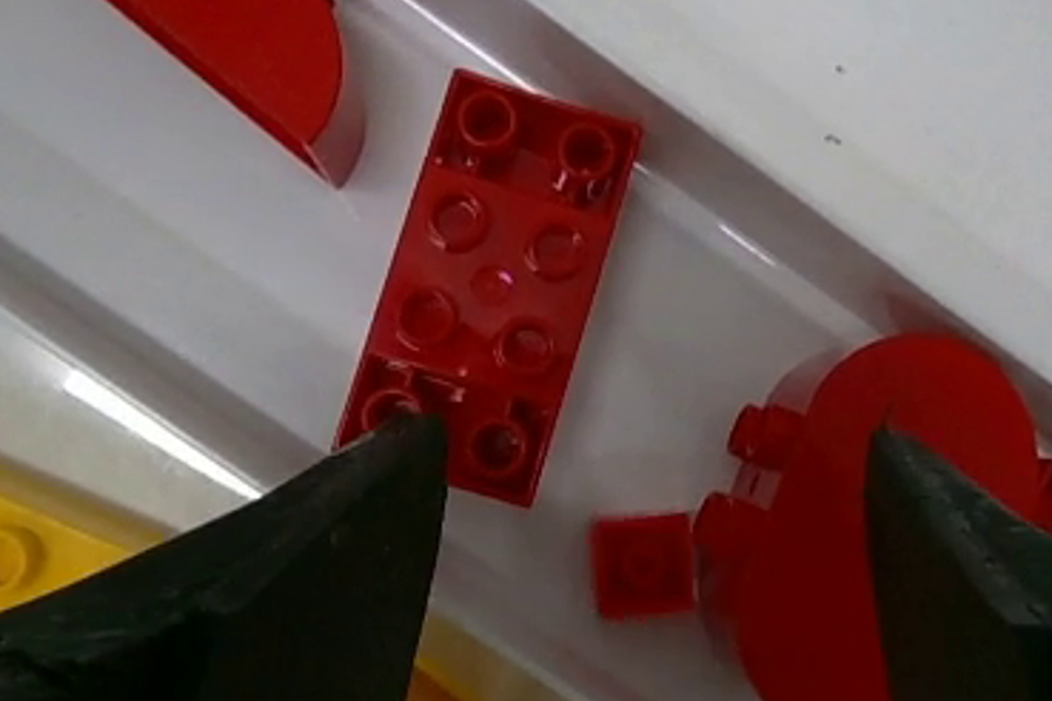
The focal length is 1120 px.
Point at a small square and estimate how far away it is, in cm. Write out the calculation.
Location: (637, 568)
Endpoints: (639, 515), (646, 621)
Size in the image = sqrt((646 - 639)^2 + (621 - 515)^2) = 106 px
True size ≈ 1.7 cm
Depth = focal length * true size / size in the image = 1120 * 1.7 / 106 = 18.0 cm
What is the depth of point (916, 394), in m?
0.171
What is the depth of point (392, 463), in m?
0.127
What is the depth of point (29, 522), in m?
0.161
